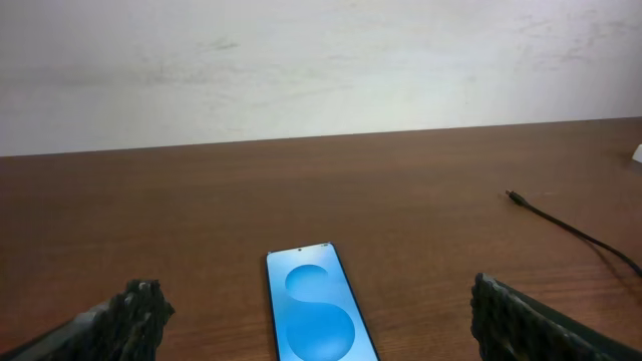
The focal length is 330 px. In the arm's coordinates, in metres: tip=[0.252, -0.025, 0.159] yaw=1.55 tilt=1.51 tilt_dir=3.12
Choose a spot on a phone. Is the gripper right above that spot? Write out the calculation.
Phone: at (313, 311)
Where the gripper would land: below the picture
Offset right in the picture ≈ -0.007 m
Offset up in the picture ≈ 0.123 m
Picture right, in the arm's axes = (cos(yaw), sin(yaw)) = (cos(1.55), sin(1.55)) = (0.021, 1.000)
Picture up, in the arm's axes = (-sin(yaw), cos(yaw)) = (-1.000, 0.021)
Move = offset right · picture right + offset up · picture up = -0.007 · (0.021, 1.000) + 0.123 · (-1.000, 0.021) = (-0.123, -0.004) m
New position = tip + move = (0.252, -0.025) + (-0.123, -0.004) = (0.129, -0.029) m
Length of the move = √((-0.123)² + (-0.004)²) = 0.123 m
Lined up (within 0.02 m)? 0.123 ≥ 0.02, so no
